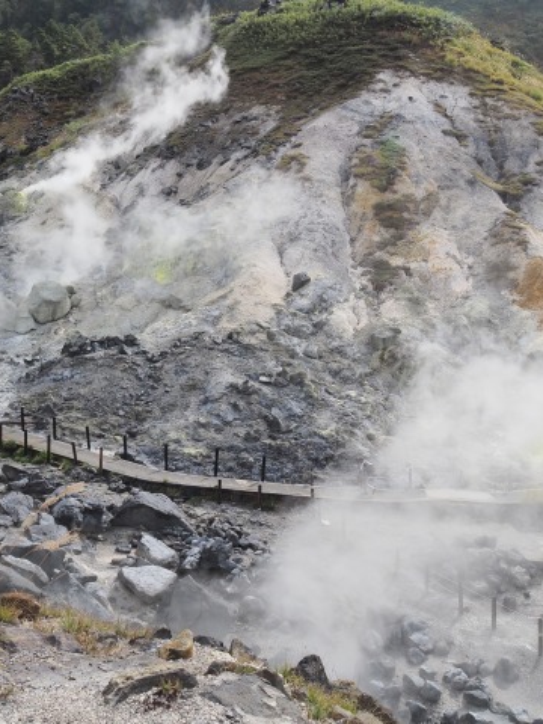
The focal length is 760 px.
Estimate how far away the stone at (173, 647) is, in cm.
670.7
